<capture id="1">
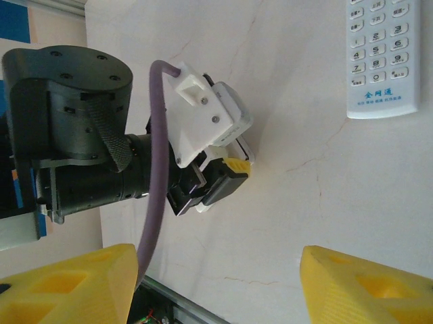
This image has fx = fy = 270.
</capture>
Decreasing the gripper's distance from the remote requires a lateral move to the right.
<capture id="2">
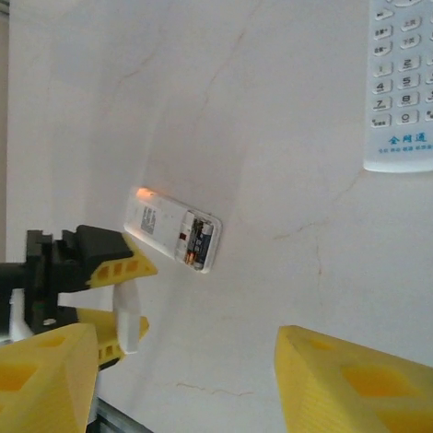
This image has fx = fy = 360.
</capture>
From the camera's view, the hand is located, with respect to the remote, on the left.
